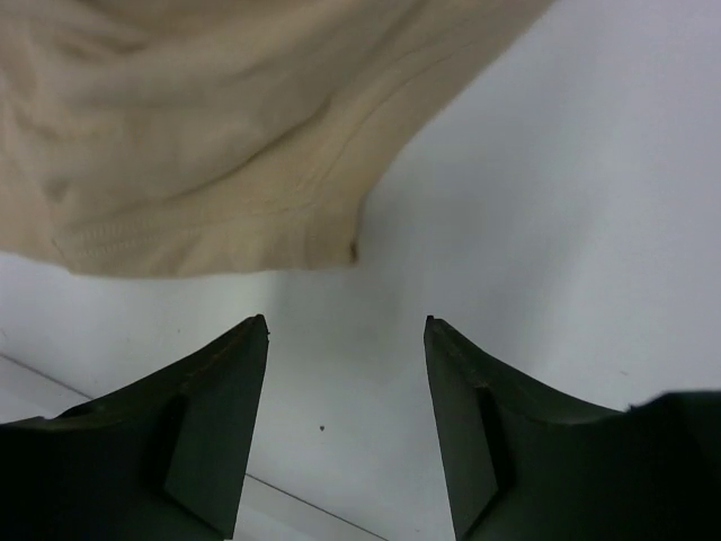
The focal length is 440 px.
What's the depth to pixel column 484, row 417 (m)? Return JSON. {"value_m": 0.073}
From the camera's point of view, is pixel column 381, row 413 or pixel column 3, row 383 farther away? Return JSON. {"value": "pixel column 3, row 383"}
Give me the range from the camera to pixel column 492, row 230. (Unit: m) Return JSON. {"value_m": 0.155}
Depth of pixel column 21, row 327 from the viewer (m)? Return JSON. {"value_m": 0.274}
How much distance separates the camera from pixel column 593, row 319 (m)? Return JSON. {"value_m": 0.162}
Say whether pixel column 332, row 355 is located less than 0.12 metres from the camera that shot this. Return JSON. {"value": false}
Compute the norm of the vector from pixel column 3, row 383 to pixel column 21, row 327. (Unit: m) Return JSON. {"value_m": 0.038}
